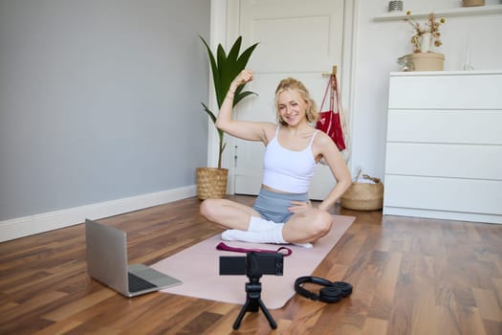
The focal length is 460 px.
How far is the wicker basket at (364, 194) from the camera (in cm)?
357.2
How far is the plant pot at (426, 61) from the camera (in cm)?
336.9
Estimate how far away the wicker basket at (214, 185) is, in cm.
384.0
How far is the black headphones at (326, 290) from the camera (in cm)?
153.9
